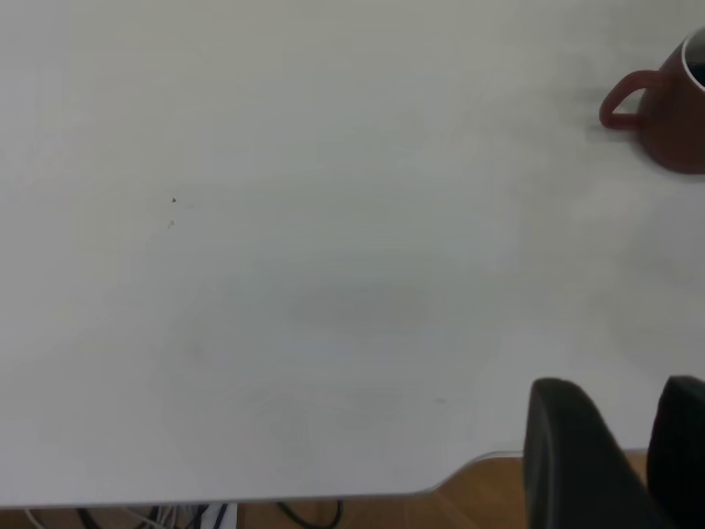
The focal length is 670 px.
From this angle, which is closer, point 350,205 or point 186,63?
point 350,205

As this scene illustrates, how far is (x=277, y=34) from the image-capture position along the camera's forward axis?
609mm

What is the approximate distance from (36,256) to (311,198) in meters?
0.211

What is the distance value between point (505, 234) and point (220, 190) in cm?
22.7

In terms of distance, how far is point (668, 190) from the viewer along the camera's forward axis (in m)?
0.540

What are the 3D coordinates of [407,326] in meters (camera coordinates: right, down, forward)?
(0.034, 0.040, 0.490)

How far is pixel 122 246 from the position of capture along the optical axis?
0.518 m

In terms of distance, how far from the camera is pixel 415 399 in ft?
1.534

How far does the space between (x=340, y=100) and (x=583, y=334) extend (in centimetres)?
27.6

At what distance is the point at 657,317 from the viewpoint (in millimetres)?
494

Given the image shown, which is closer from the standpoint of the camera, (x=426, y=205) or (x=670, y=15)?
(x=426, y=205)

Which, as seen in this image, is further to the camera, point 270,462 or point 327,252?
point 327,252

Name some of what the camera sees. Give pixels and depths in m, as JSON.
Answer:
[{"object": "cup", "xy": [665, 105], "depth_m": 0.512}]

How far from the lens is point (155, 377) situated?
47.4cm

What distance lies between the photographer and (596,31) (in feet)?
2.003

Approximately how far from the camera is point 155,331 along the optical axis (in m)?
0.488

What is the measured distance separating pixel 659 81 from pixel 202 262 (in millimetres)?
363

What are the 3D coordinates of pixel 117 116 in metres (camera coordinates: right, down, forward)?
(-0.203, -0.131, 0.570)
